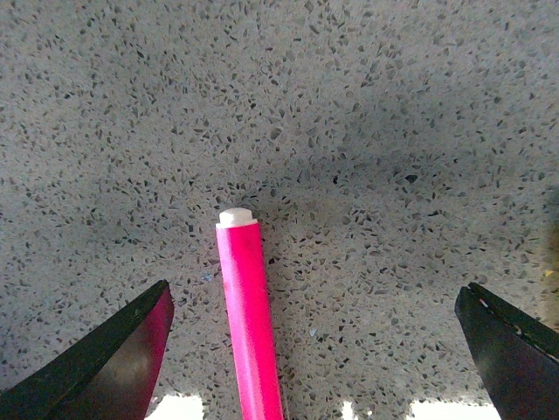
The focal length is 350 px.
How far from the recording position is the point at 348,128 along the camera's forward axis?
0.120 m

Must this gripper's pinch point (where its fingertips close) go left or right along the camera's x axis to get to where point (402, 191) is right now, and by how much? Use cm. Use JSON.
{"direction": "right", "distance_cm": 3.4}

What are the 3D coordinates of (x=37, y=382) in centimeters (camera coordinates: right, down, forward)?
(-4.4, 3.1, 6.3)

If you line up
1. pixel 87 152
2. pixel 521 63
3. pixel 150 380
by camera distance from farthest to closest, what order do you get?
pixel 87 152
pixel 521 63
pixel 150 380

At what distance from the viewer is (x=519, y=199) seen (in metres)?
0.114

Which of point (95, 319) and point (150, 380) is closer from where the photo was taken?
point (150, 380)

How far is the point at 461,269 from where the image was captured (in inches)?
4.66

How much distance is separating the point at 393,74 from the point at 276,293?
8.7 cm

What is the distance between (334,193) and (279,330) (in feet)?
0.179

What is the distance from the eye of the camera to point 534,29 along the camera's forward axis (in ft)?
0.361

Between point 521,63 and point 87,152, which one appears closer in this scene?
point 521,63

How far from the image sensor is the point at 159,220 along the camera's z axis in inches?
5.23

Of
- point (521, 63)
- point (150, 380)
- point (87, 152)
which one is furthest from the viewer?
point (87, 152)

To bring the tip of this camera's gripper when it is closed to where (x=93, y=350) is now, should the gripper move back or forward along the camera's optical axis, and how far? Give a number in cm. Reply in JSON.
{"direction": "back", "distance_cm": 3.0}

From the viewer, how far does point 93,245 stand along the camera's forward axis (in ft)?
0.452

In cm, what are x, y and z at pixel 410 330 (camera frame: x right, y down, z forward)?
(4.6, 4.1, 12.2)

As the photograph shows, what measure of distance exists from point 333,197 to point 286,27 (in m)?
0.062

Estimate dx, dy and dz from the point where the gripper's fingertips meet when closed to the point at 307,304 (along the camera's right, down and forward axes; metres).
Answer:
(0.002, 0.010, 0.027)

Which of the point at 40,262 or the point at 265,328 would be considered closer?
the point at 265,328

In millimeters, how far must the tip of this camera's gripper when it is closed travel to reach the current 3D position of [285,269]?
28

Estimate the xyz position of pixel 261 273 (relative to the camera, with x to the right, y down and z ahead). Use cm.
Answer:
(-0.6, 2.0, 12.0)

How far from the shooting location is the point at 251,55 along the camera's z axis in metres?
0.123

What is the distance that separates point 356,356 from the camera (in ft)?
0.413

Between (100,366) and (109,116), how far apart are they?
0.322 feet

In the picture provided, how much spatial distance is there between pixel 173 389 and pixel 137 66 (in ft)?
0.414

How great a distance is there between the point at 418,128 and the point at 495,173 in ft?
0.097

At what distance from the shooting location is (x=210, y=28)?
12.4cm
